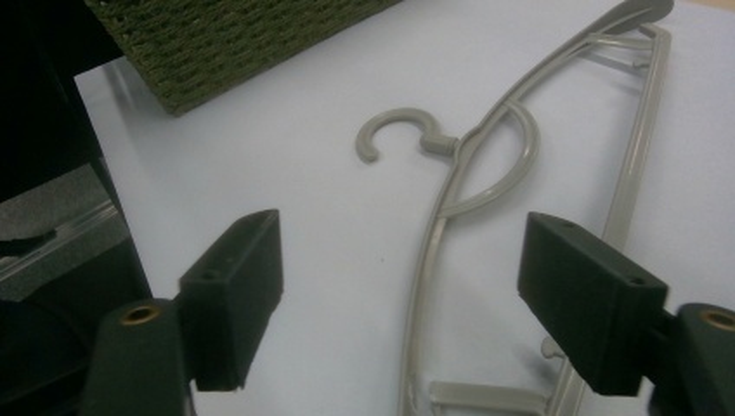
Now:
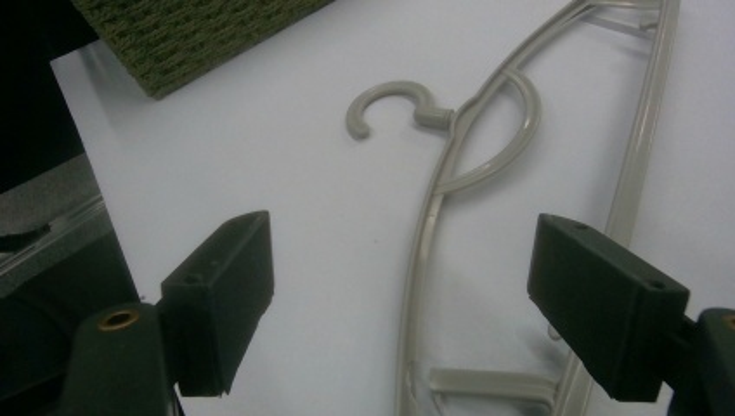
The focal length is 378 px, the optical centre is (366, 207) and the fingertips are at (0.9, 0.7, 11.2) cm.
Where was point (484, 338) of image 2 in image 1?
[482, 355]
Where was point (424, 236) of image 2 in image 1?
[427, 257]
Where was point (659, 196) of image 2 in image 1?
[648, 225]
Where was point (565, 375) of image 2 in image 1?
[557, 390]
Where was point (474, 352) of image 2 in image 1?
[472, 368]
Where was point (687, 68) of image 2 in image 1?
[676, 105]
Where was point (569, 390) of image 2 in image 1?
[559, 404]
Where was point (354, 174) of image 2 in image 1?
[362, 195]
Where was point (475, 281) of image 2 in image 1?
[475, 301]
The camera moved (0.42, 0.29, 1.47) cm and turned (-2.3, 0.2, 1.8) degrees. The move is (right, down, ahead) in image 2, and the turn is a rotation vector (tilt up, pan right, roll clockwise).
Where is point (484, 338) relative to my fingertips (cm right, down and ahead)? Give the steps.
In image 1: (482, 355)
Lens distortion: small
Corrected for the turn = (482, 355) rotated by (2.3, -0.2, -1.8) degrees = (483, 334)
Shift in y = 334 − 338 = -4 px, too small to triangulate
Depth by eye ≈ 17.5 cm
Right of the camera = (x − centre x) × depth ÷ focal length = (484 − 366) × 17.5 ÷ 378 = 5.5 cm
Down from the camera = (y − centre y) × depth ÷ focal length = (338 − 207) × 17.5 ÷ 378 = 6.1 cm
Offset = (right, down, depth) − fingertips = (5.5, 6.1, 17.5) − (0.9, 0.7, 11.2) = (4.6, 5.4, 6.3) cm
Would the fingertips close on that exact spot? no
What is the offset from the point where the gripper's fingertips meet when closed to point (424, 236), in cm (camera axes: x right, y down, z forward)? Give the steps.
In image 1: (427, 257)
Lens distortion: small
Corrected for the turn = (427, 257) rotated by (2.3, -0.2, -1.8) degrees = (427, 240)
Shift in y = 240 − 236 = 4 px, too small to triangulate
Depth by eye ≈ 21.1 cm
Right of the camera = (x − centre x) × depth ÷ focal length = (424 − 366) × 21.1 ÷ 378 = 3.2 cm
Down from the camera = (y − centre y) × depth ÷ focal length = (236 − 207) × 21.1 ÷ 378 = 1.6 cm
Offset = (right, down, depth) − fingertips = (3.2, 1.6, 21.1) − (0.9, 0.7, 11.2) = (2.3, 0.9, 9.9) cm
Would the fingertips close on that exact spot? no
